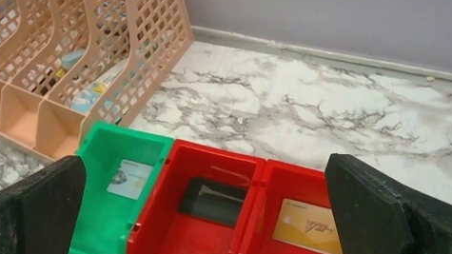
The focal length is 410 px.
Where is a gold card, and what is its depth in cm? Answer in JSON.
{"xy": [305, 227], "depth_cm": 50.5}
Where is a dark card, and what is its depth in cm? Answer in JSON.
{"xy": [211, 201], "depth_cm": 54.3}
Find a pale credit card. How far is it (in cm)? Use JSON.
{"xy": [129, 178], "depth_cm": 58.6}
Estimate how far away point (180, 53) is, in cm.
72.2
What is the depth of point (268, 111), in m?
0.630
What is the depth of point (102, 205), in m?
0.567
